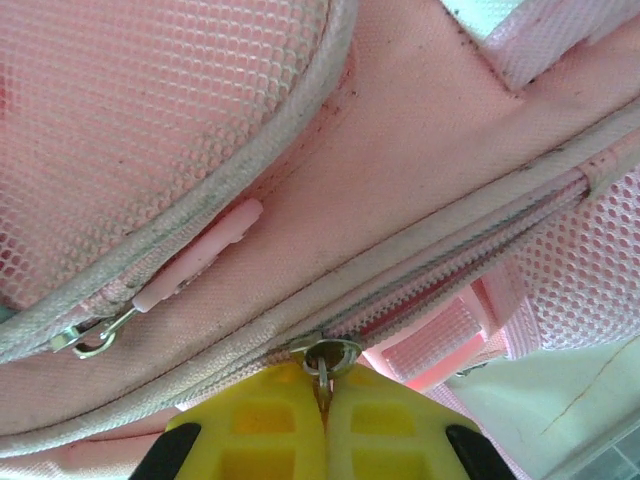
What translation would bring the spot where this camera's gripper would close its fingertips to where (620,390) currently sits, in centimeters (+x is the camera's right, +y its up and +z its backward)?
(13.8, -3.6, -8.5)

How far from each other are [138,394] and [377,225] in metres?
0.063

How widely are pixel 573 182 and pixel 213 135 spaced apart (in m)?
0.069

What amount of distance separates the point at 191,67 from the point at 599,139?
0.079 m

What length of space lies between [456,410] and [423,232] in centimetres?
15.4

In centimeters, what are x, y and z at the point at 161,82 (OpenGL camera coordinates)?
(-2.9, 2.9, -7.2)

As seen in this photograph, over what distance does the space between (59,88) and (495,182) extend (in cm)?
8.4

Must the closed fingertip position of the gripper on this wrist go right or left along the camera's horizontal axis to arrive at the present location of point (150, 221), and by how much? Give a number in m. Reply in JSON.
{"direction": "left", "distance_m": 0.032}

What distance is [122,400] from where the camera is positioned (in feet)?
0.285

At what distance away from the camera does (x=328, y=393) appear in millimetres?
74

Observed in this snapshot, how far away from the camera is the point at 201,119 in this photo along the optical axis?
0.234 ft

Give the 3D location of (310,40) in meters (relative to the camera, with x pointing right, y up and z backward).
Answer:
(-0.001, 0.035, -0.068)

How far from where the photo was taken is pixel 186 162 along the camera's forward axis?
0.071m

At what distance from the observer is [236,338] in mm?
77

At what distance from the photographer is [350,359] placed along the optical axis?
77mm

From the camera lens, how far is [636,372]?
0.579 feet

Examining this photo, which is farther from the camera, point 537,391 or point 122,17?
point 537,391

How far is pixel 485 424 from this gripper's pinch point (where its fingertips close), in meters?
0.138

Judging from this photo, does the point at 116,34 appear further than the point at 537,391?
No

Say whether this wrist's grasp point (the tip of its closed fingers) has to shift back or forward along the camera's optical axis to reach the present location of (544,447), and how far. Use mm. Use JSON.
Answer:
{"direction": "forward", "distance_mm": 94}

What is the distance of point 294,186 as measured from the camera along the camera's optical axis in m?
0.080

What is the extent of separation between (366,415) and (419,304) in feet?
0.077

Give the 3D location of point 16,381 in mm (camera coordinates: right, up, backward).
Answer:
(-64, -30, -82)

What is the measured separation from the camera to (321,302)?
0.074 m
